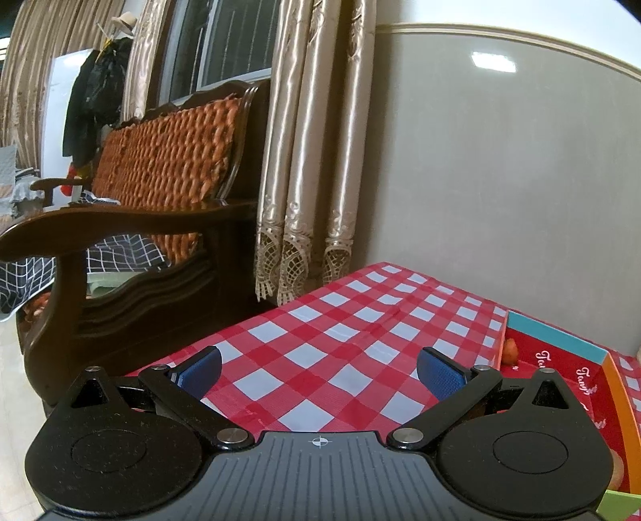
Prompt: The spot at pixel <372, 440> — depth?
A. 3.9cm B. 6.0cm
Response: B. 6.0cm

Prompt: Need depth of the spot at pixel <408, 96> from the camera.
A. 52.7cm B. 114.7cm C. 24.2cm
Response: A. 52.7cm

Prompt: Can you measure the dark wooden bench at pixel <140, 281> to the spot at pixel <475, 334>?
A. 7.1cm B. 14.9cm C. 65.4cm D. 31.2cm
Response: C. 65.4cm

Prompt: i need the depth for the spot at pixel <250, 194>
A. 38.0cm B. 127.0cm C. 69.4cm D. 232.3cm
Response: C. 69.4cm

Prompt: Along the viewing direction, how far away is the dark wooden bench at pixel <140, 281>?
A. 26.7cm B. 58.6cm
Response: B. 58.6cm

Prompt: What is the depth value of the spot at pixel <475, 334>?
A. 36.5cm B. 24.5cm
Response: A. 36.5cm

